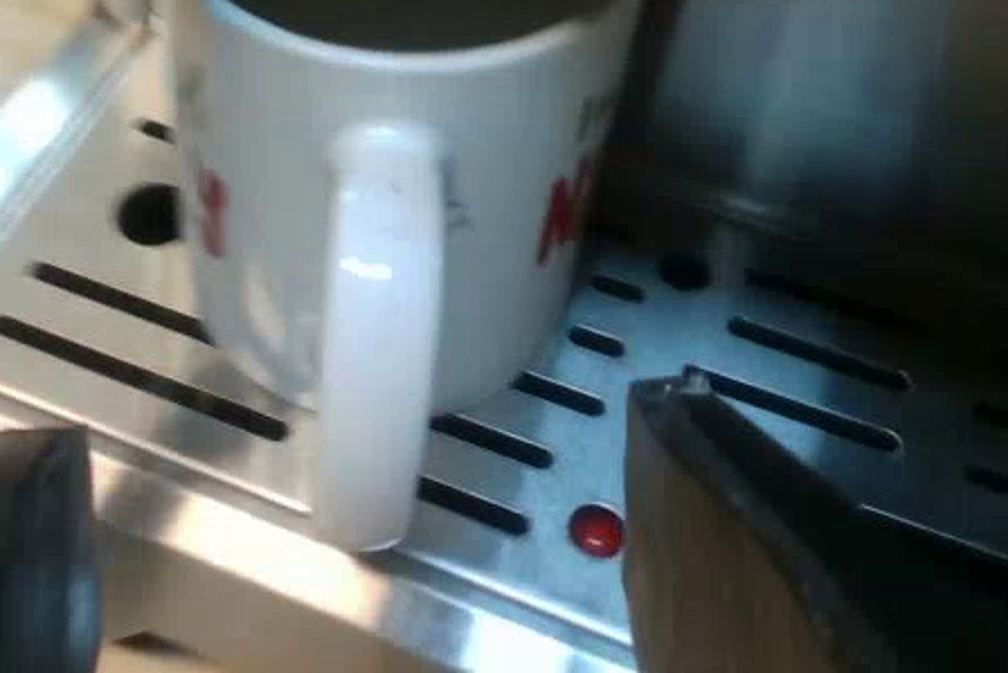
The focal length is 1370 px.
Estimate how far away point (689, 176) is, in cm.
30.1
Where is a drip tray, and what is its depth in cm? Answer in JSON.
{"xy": [59, 316], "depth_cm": 28.1}
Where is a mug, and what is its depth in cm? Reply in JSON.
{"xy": [383, 196], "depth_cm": 19.5}
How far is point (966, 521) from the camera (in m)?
0.26
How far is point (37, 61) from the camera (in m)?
0.41
